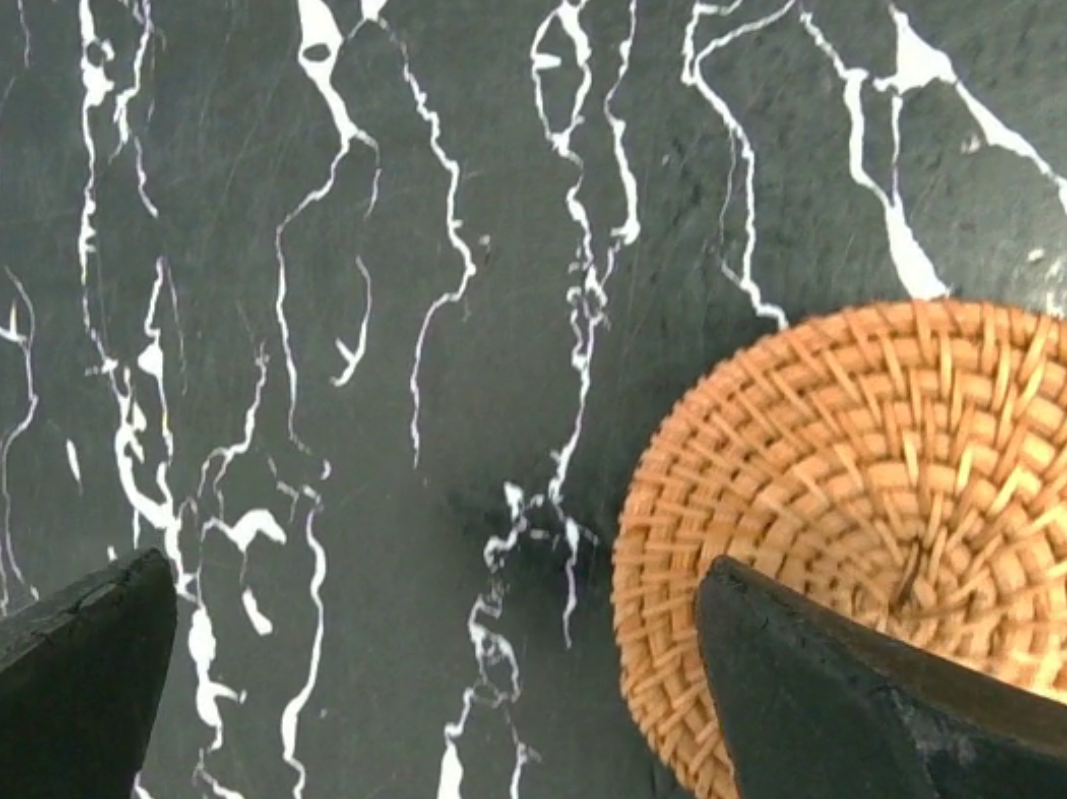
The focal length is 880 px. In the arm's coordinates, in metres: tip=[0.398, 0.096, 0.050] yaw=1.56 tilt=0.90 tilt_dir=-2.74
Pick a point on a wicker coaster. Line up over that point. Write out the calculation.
Wicker coaster: pixel (933, 456)
Where the gripper would land: (507, 546)
Gap right in the picture ≈ 0.075 m
Gap up in the picture ≈ 0.022 m
Picture right, in the arm's axes = (cos(yaw), sin(yaw)) = (cos(1.56), sin(1.56)) = (0.011, 1.000)
Picture up, in the arm's axes = (-sin(yaw), cos(yaw)) = (-1.000, 0.011)
Move = gap right × picture right + gap up × picture up = 0.075 × (0.011, 1.000) + 0.022 × (-1.000, 0.011) = (-0.021, 0.075) m
Goal = tip + move = (0.398, 0.096) + (-0.021, 0.075) = (0.377, 0.171) m
Length of the move = √((-0.021)² + 0.075²) = 0.078 m
Lined up already (within 0.02 m)? 0.078 ≥ 0.02, so no
